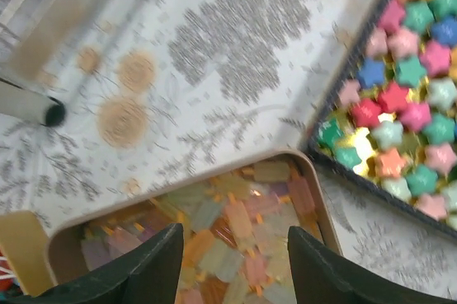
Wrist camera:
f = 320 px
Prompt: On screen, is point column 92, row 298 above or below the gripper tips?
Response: Below

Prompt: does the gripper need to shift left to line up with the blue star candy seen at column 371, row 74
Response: No

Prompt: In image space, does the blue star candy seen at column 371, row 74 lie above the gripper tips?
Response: Yes

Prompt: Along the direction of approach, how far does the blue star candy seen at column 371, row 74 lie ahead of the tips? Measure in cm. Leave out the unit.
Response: 13.6

